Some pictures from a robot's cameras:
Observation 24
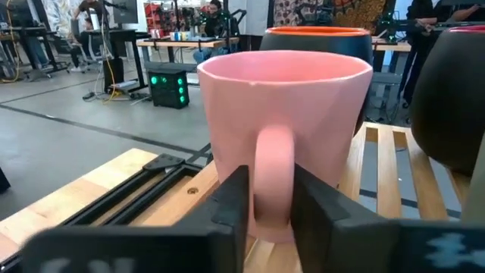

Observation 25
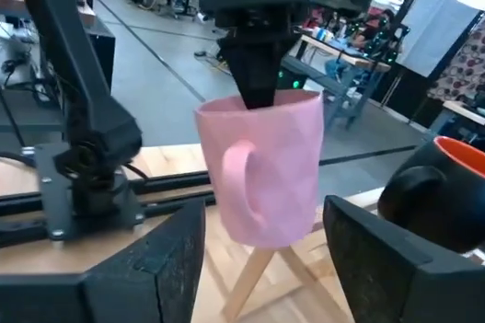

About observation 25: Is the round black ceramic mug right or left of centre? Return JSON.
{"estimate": "right"}
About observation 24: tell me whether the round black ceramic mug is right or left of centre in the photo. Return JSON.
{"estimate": "right"}
